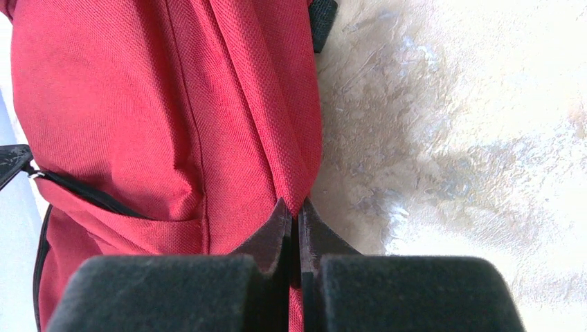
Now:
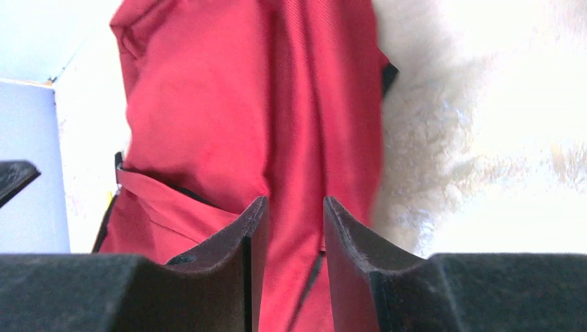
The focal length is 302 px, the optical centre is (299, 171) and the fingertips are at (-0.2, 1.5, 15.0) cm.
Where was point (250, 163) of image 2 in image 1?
[162, 154]
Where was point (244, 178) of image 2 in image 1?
[160, 174]
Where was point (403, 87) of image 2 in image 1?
[349, 25]
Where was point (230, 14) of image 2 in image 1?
out of view
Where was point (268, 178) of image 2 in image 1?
[185, 169]
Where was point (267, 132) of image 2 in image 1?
[169, 113]
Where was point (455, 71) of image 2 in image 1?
out of view
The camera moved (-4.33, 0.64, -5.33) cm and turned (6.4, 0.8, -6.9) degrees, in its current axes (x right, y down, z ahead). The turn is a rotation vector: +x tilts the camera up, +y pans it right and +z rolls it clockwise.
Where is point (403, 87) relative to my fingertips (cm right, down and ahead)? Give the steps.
Match in image 1: (349, 25)
Lens distortion: small
Without the rotation = (349, 25) rotated by (-6.4, -0.8, 6.9) degrees = (357, 71)
Shift in x = 357 − 403 = -46 px
Pixels from centre = 357 − 299 = 58 px
Depth = (focal length × move right − pixels from centre × move ahead) / shift = (302 × (-4.33) − 58 × (-5.33)) / (-46) = (-1307.66 − (-309.14)) / (-46) = -998.52 / (-46) = 21.7 cm
Right of the camera = (x − centre x) × depth / focal length = (403 − 299) × 21.7 / 302 = 7.5 cm
Down from the camera = (y − centre y) × depth / focal length = (87 − 171) × 21.7 / 302 = -6.0 cm
Offset = (right, down, depth) − fingertips = (7.5, -6.0, 21.7) − (-0.2, 1.5, 15.0) = (7.7, -7.5, 6.7) cm
If I closed now, would that point be between the fingertips? no
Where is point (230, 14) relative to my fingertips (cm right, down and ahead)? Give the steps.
Match in image 1: out of view, so can't triangulate
Depth by eye ≈ 18.1 cm
Right of the camera = (x − centre x) × depth / focal length = (230 − 299) × 18.1 / 302 = -4.1 cm
Down from the camera = (y − centre y) × depth / focal length = (14 − 171) × 18.1 / 302 = -9.4 cm
Offset = (right, down, depth) − fingertips = (-4.1, -9.4, 18.1) − (-0.2, 1.5, 15.0) = (-3.9, -10.9, 3.1) cm
If I closed now, would that point be between the fingertips? no
